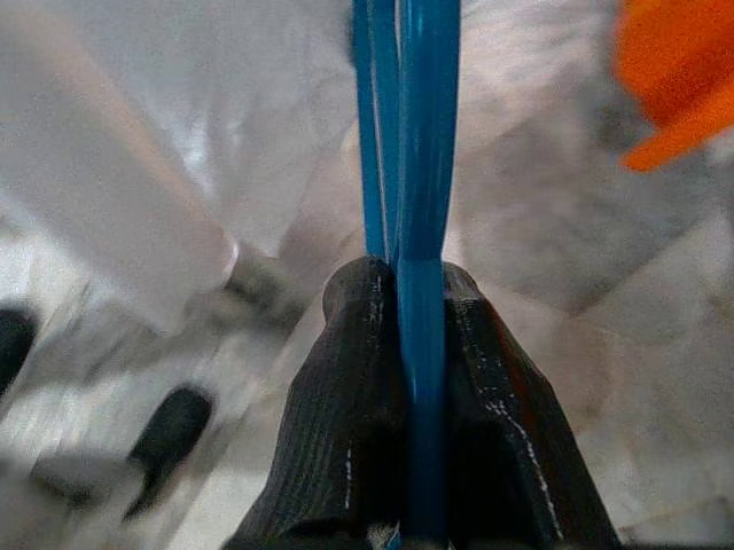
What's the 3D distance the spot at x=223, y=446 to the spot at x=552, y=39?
86.7 cm
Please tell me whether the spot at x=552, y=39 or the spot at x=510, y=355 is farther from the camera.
The spot at x=552, y=39
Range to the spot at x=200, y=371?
63.6 cm
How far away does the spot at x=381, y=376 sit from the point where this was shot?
6.1 cm
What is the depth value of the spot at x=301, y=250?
66.8 cm
